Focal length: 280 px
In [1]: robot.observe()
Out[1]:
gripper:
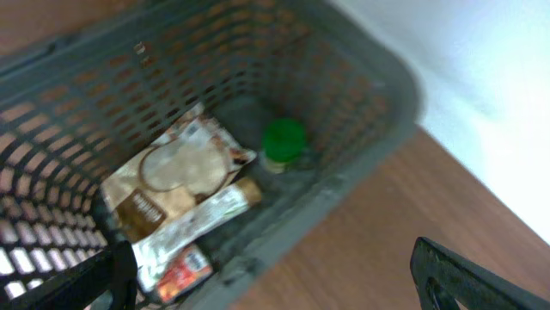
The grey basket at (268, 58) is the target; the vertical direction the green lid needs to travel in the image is up.
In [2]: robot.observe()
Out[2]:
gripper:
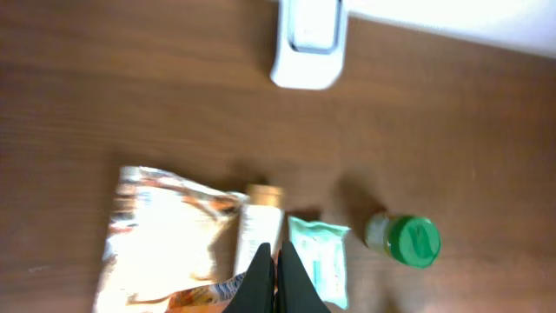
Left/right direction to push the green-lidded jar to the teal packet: left.
